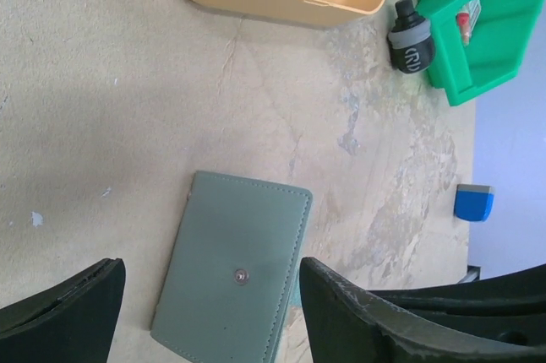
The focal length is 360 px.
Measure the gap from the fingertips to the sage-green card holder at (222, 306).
2 inches.
